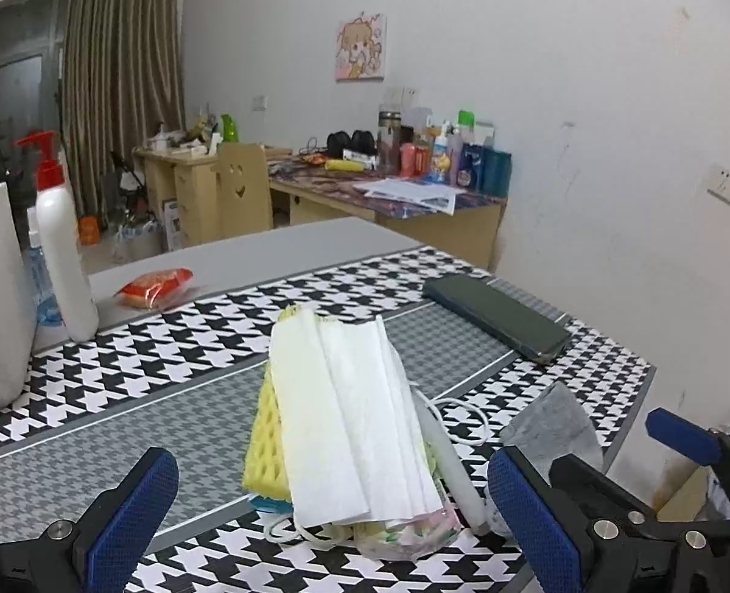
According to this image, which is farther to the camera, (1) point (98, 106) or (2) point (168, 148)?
(1) point (98, 106)

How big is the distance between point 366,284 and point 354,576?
32.0 cm

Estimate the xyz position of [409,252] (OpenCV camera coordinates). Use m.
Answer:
(0.064, -0.063, 0.534)

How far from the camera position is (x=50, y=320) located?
29.6 centimetres

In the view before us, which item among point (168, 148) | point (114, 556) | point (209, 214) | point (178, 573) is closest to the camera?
point (114, 556)

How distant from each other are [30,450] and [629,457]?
1.447 feet

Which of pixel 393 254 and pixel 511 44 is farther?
pixel 511 44

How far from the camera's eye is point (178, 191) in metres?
1.84

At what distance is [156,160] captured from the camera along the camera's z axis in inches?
85.80

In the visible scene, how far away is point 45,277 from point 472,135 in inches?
46.48

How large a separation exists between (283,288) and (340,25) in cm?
156.7

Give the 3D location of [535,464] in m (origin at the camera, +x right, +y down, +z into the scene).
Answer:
(0.102, 0.094, 0.187)

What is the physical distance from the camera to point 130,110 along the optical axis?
8.943ft

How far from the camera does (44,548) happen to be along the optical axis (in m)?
0.04

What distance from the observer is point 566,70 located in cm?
82.8

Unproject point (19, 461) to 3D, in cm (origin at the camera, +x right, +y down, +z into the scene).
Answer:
(-23.2, 10.4, 15.2)

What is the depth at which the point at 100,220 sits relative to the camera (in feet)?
9.15

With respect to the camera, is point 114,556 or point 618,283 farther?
point 618,283

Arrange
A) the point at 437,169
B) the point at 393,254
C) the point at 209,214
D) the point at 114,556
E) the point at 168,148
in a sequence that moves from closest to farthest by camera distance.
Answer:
the point at 114,556, the point at 393,254, the point at 437,169, the point at 209,214, the point at 168,148

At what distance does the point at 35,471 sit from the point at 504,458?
267mm

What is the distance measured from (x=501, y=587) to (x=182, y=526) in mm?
170

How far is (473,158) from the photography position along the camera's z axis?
109.0 centimetres

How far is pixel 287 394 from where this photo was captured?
0.17m
